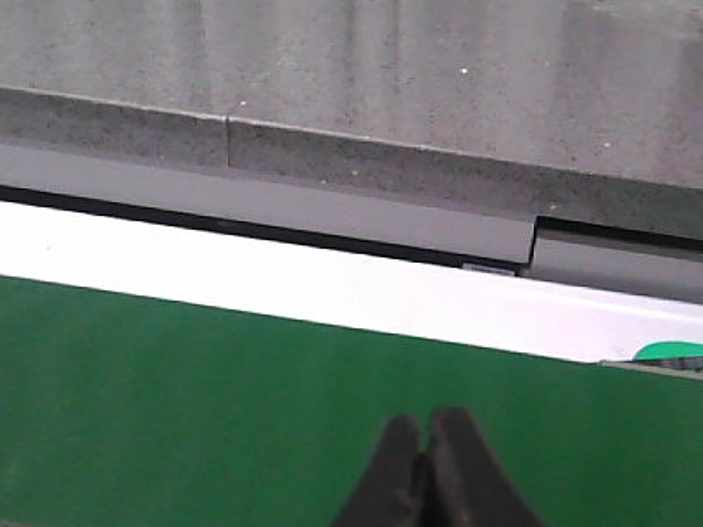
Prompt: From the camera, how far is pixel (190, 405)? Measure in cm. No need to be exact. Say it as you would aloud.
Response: thirty-nine centimetres

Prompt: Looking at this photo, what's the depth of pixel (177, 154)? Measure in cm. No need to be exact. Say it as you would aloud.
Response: sixty centimetres

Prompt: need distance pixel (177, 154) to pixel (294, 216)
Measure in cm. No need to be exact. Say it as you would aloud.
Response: nine centimetres

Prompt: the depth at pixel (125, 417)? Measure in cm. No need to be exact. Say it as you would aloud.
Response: thirty-eight centimetres

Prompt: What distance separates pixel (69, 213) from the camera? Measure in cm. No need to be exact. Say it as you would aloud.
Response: sixty-four centimetres

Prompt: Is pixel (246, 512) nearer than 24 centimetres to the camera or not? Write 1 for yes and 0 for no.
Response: 0

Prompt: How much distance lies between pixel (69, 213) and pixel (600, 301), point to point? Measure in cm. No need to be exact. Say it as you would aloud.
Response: thirty-nine centimetres

